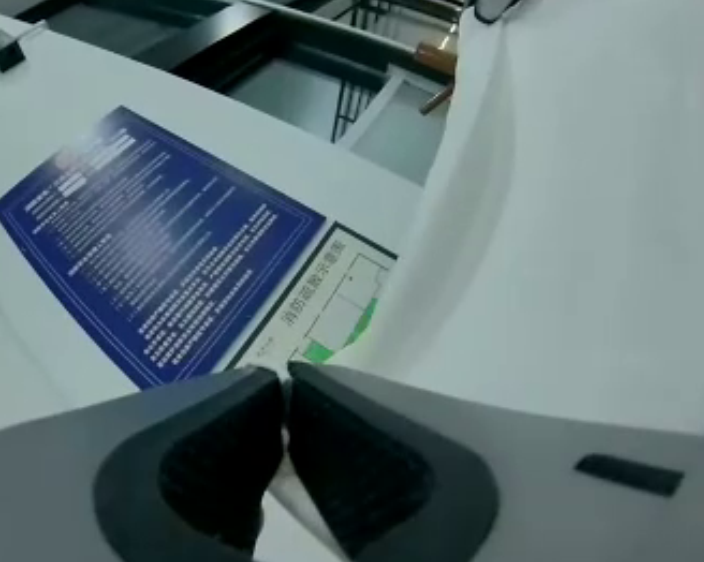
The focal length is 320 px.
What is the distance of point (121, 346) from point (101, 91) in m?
0.54

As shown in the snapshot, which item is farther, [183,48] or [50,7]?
[50,7]

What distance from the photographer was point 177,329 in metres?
0.34

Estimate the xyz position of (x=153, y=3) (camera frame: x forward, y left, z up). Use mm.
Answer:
(1256, 1153, 1663)

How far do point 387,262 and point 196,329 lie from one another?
24.6 centimetres

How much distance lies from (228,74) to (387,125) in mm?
716

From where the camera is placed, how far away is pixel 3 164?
346mm

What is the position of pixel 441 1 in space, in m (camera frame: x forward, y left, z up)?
(1.558, -0.645, 1.667)

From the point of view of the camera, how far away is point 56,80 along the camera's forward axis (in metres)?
0.45

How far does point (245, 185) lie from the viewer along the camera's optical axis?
1.402 feet

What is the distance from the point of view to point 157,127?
1.442 feet

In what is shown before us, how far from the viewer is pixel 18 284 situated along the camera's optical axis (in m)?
0.30

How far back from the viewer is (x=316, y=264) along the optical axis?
403 millimetres

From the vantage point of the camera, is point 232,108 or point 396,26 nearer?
point 232,108

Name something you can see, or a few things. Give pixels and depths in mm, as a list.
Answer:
- blue poster [164, 237]: 370 mm

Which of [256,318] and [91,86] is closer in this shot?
[256,318]

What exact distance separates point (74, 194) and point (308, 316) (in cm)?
39.3

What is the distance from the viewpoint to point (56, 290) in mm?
311
